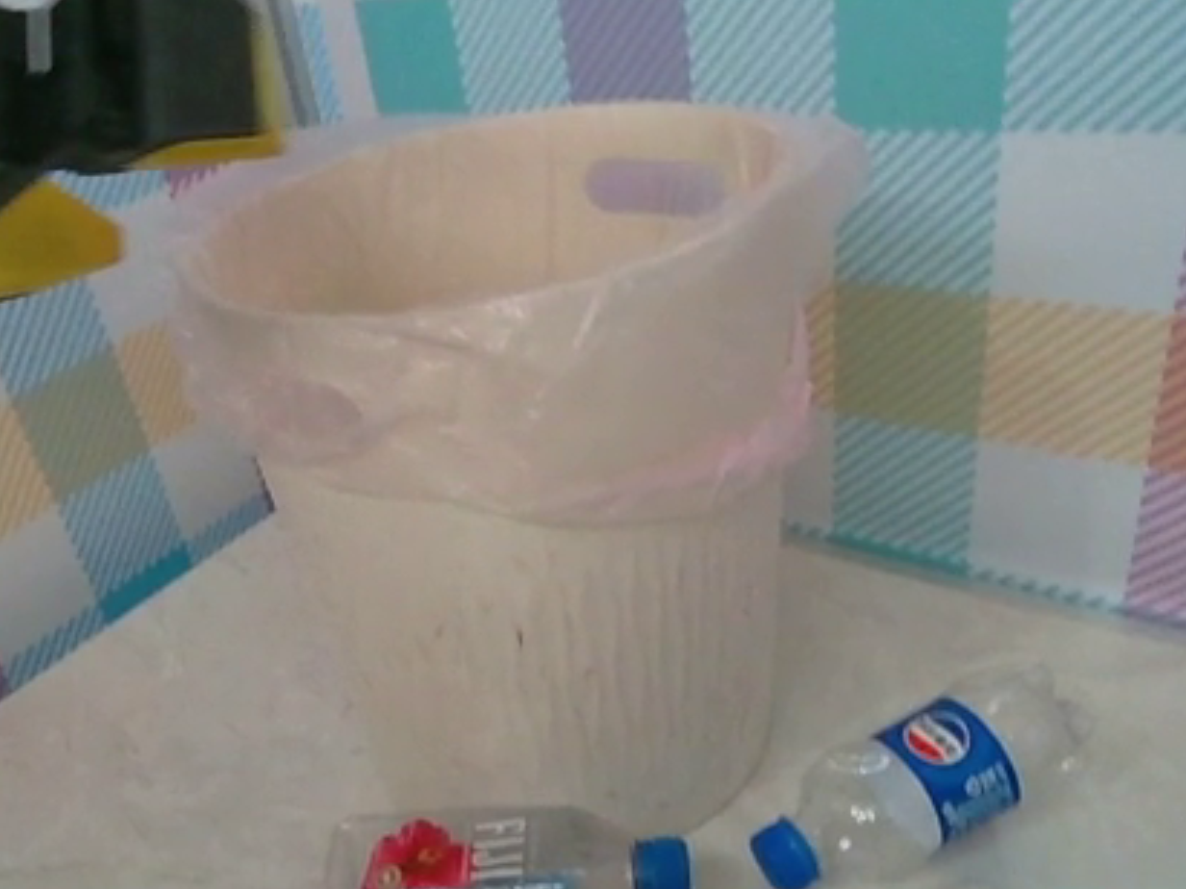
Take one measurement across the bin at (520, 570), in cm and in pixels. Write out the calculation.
True size ≈ 35.1 cm
Edge pixels: (462, 804), (525, 115)
Size in the image = √((525 − 462)² + (804 − 115)²) = 692 px
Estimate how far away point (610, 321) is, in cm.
37.5
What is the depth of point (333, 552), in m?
0.476
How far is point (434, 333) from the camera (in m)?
0.376
